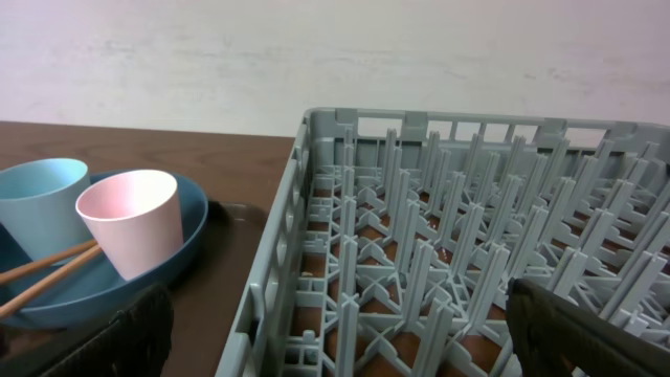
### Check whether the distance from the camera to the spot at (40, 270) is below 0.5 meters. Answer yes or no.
yes

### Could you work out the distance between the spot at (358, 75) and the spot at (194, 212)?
0.337 meters

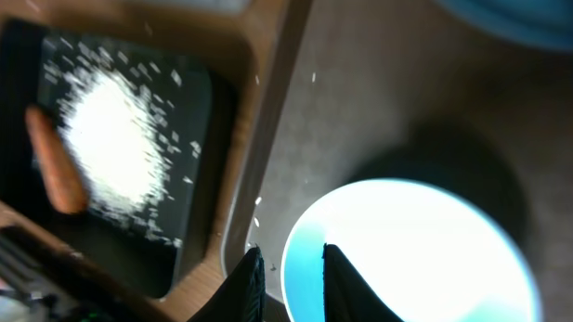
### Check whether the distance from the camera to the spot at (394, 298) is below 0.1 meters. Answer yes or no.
no

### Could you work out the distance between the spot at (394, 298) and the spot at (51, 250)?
0.374 meters

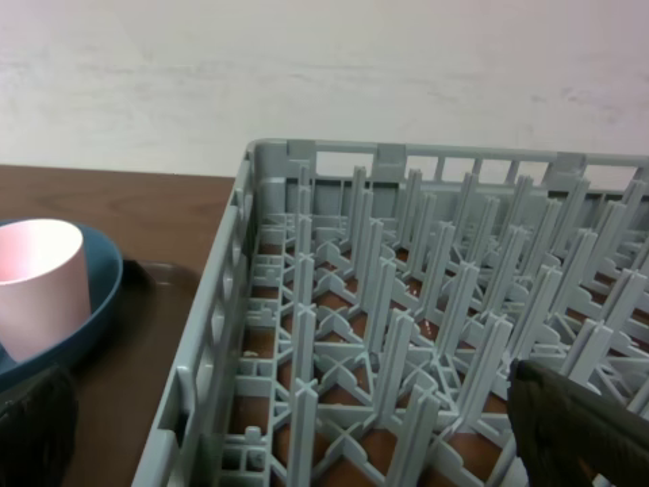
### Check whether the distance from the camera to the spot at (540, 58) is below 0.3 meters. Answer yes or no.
no

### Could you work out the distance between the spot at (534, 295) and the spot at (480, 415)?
0.091 meters

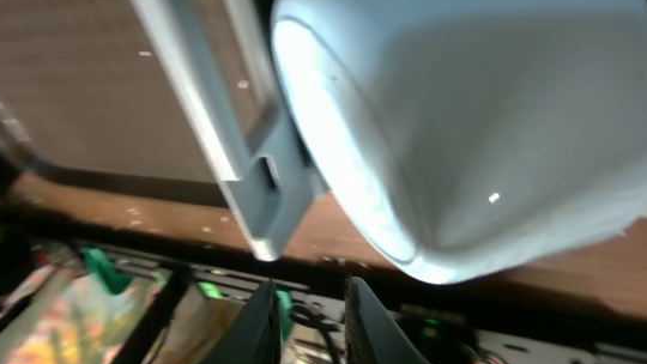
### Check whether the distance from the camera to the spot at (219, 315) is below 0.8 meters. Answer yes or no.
yes

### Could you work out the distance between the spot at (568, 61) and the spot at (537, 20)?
0.014 meters

